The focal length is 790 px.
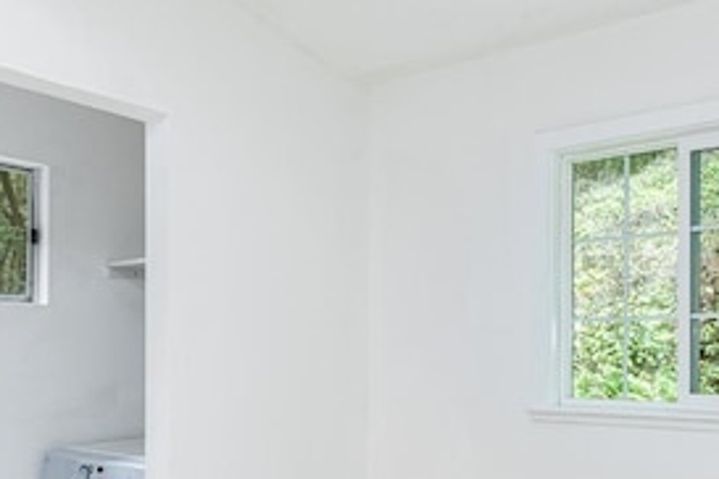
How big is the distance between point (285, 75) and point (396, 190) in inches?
22.7

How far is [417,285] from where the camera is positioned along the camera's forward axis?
2943 millimetres

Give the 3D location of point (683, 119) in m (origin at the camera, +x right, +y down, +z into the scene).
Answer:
(0.96, -0.35, 2.33)

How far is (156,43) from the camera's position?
2.46 meters

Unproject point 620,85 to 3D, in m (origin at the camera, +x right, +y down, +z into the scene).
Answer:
(0.82, -0.47, 2.50)

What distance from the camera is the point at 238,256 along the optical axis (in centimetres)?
262

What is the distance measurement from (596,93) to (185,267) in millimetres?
1393

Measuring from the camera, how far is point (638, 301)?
246cm

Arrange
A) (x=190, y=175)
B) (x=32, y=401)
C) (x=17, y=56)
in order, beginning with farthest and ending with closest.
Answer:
(x=32, y=401) > (x=190, y=175) > (x=17, y=56)

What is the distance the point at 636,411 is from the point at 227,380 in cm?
128

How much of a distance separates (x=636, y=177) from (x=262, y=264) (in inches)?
49.3

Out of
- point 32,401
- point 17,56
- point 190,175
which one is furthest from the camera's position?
point 32,401

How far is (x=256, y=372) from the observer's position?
263 centimetres

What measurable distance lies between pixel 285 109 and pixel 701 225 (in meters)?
1.43

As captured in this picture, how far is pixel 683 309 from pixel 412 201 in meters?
1.09

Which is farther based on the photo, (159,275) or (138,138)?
(138,138)

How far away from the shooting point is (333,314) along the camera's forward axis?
295 centimetres

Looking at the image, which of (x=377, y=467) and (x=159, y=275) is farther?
(x=377, y=467)

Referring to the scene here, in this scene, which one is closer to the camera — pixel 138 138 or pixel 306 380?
pixel 306 380

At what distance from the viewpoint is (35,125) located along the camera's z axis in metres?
3.12

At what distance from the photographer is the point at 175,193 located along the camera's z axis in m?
2.45

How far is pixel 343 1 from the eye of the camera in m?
2.65

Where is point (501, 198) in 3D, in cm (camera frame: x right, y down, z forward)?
(50, -13, 274)
